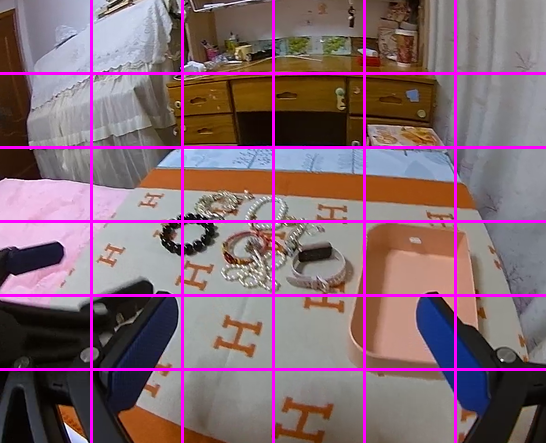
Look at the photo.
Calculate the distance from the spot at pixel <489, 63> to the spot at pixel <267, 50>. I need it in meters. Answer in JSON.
{"result_m": 1.276}
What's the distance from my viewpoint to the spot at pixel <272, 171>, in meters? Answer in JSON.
{"result_m": 0.550}
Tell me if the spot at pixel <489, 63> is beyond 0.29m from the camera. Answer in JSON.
{"result": true}
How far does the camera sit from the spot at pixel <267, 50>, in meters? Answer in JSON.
{"result_m": 1.436}
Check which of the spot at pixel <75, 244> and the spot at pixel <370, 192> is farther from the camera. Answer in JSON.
{"result": "spot at pixel <75, 244>"}
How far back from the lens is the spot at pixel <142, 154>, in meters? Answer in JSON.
{"result_m": 1.371}
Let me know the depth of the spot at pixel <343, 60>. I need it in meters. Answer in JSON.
{"result_m": 1.172}
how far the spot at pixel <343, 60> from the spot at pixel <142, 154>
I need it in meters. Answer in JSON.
{"result_m": 1.120}
